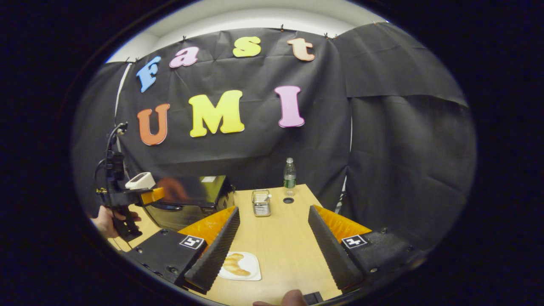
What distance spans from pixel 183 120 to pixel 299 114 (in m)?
0.738

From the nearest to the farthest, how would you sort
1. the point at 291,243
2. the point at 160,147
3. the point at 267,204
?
the point at 291,243 → the point at 267,204 → the point at 160,147

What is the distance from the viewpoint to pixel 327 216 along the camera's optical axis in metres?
0.112

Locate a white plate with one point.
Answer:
(253, 270)

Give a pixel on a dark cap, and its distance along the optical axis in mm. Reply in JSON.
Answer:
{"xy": [289, 200], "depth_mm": 632}

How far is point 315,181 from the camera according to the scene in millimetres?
921

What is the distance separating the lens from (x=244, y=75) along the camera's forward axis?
0.696 metres

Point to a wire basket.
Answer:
(260, 202)

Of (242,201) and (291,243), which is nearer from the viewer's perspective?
(291,243)

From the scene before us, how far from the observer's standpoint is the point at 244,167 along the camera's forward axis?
0.832 metres

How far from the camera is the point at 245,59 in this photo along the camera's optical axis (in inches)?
25.76

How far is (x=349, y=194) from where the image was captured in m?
0.886

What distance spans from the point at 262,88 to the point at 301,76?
0.922 feet

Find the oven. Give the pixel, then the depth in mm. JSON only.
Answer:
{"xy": [191, 199], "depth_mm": 358}

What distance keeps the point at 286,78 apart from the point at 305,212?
0.865 metres

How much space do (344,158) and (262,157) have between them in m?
0.591

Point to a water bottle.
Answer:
(290, 172)

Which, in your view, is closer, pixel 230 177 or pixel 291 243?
pixel 291 243

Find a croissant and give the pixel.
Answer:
[235,264]

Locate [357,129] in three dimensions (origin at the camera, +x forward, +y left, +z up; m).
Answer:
(0.783, -0.574, 0.208)

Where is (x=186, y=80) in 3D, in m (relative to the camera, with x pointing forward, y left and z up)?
(0.615, 0.570, 0.569)

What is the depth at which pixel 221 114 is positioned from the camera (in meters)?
0.746

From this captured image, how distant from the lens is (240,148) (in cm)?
80.5
